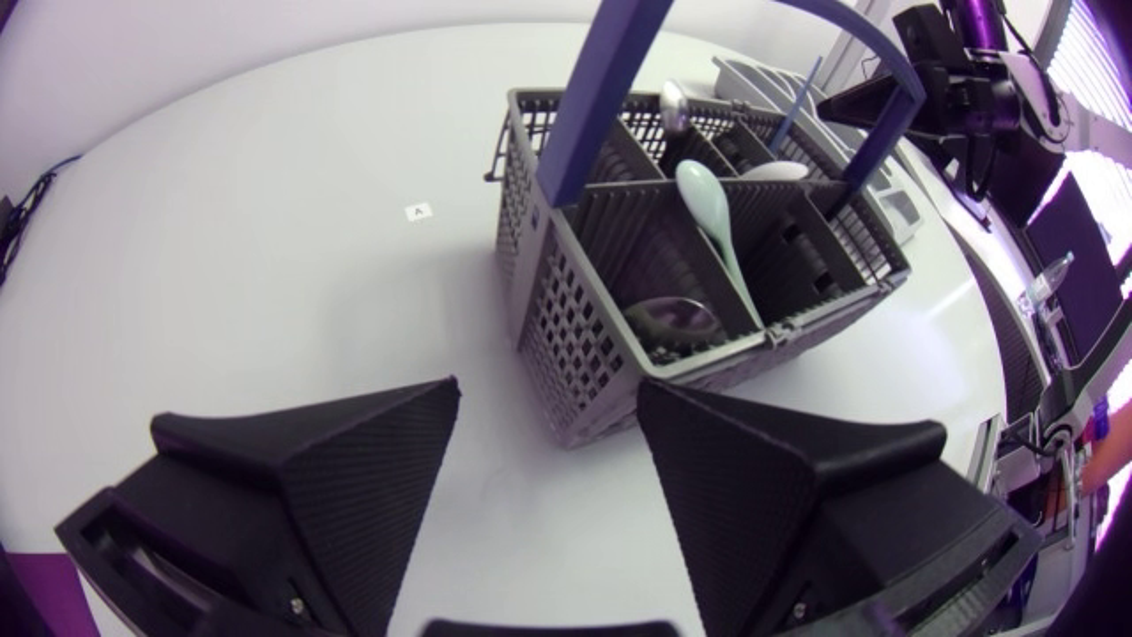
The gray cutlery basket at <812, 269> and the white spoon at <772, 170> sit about 65 mm from each other.
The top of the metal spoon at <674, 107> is 127 mm above the table.
